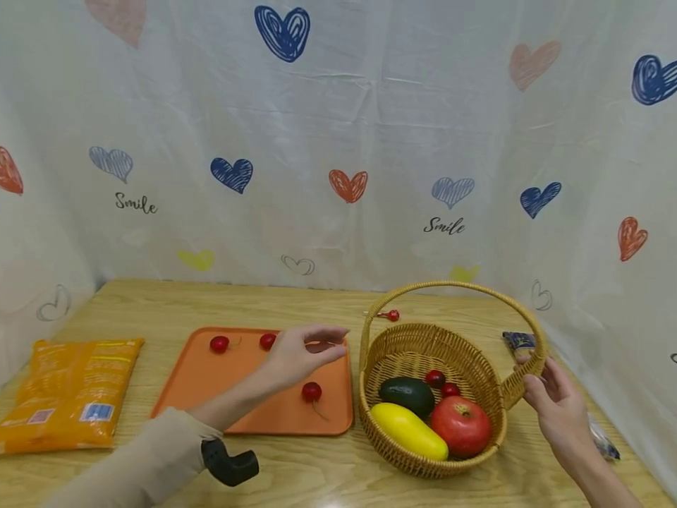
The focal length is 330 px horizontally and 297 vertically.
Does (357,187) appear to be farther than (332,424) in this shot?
Yes

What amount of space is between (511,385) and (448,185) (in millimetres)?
389

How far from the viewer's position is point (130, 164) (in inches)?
22.51

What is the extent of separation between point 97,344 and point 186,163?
369 mm

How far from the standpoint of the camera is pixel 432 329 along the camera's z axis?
0.630 m

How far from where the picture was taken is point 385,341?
620mm

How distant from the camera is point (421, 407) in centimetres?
49.5

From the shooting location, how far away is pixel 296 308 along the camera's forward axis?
29.11 inches

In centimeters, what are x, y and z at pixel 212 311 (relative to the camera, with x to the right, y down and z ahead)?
(-26.6, 13.6, 69.6)

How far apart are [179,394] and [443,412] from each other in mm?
410

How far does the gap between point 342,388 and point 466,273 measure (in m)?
0.422

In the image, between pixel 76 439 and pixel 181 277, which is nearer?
pixel 76 439

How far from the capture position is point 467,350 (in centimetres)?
60.3

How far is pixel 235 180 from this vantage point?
0.608 m

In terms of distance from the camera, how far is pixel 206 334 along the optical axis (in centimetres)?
62.9

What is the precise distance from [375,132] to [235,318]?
48.4cm

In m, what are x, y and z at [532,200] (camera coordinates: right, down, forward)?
(0.392, -0.119, 0.654)

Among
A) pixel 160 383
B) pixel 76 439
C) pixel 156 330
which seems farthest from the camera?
pixel 156 330

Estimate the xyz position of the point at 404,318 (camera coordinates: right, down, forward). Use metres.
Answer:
(0.151, 0.163, 0.744)

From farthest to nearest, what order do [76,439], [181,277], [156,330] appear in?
[181,277] > [156,330] > [76,439]

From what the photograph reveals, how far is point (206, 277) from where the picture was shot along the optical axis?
786mm

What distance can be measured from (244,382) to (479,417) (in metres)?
0.338

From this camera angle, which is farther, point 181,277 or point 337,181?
point 181,277
